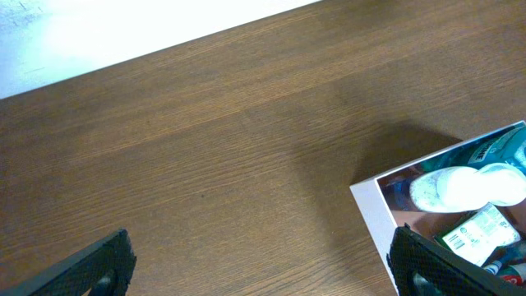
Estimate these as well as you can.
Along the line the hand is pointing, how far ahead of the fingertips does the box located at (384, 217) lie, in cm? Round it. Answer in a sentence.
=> Along the gripper's pointing direction, the box located at (384, 217) lies ahead of the fingertips by 17 centimetres.
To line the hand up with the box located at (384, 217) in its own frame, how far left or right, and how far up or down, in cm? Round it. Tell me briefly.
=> Move 14 centimetres right and 13 centimetres down.
